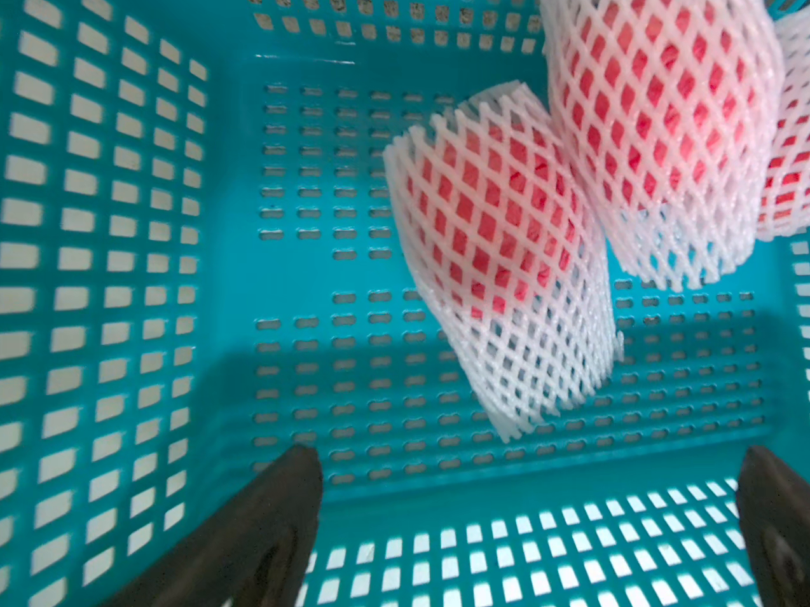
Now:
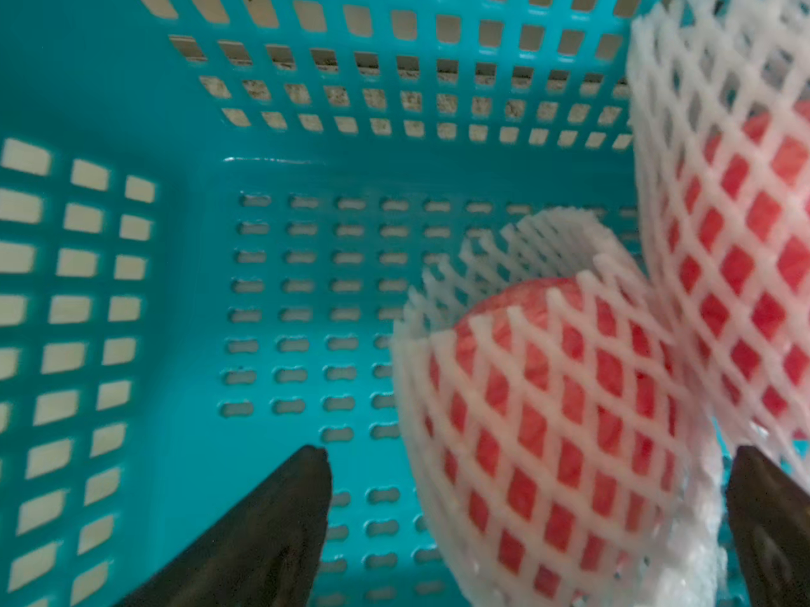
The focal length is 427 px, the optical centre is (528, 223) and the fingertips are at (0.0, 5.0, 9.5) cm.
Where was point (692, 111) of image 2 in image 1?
out of view
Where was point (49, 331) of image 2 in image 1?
[154, 149]
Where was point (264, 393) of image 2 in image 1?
[290, 224]
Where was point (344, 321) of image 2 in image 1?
[346, 177]
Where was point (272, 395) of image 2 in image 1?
[296, 226]
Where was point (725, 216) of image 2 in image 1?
[593, 73]
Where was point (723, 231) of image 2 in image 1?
[593, 83]
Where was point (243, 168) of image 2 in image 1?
[267, 64]
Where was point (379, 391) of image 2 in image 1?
[373, 226]
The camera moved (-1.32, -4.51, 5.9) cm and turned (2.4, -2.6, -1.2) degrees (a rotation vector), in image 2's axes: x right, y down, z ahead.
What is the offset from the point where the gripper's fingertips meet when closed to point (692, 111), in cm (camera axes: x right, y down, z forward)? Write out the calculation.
Match in image 1: out of view, so can't triangulate
Depth ≈ 9.6 cm
Right of the camera = (x − centre x) × depth / focal length = (692 − 528) × 9.6 / 427 = 3.7 cm
Down from the camera = (y − centre y) × depth / focal length = (111 − 223) × 9.6 / 427 = -2.5 cm
From the fingertips = (right, down, depth) − fingertips = (3.7, -2.5, 9.6) − (0.0, 5.0, 9.5) = (3.7, -7.5, 0.1) cm
Would the fingertips close on that exact spot? no
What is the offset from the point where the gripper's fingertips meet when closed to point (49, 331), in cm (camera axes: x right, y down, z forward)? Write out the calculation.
Match in image 1: (154, 149)
Lens distortion: small
Corrected for the turn = (154, 149) rotated by (-2.4, 2.6, 1.2) degrees = (191, 162)
Parallax in y = 162 − 331 = -169 px
Pixels from centre = 162 − 223 = -61 px
Depth = (focal length × move down − pixels from centre × move ahead) / parallax = (427 × (-4.51) − (-61) × 5.9) / (-169) = (-1925.77 − (-359.9)) / (-169) = -1565.87 / (-169) = 9.3 cm
Right of the camera ≈ -10.5 cm
Down from the camera ≈ 2.2 cm
From the fingertips = (right, down, depth) − fingertips = (-10.5, 2.2, 9.3) − (0.0, 5.0, 9.5) = (-10.5, -2.8, -0.2) cm
Would the fingertips close on that exact spot? no
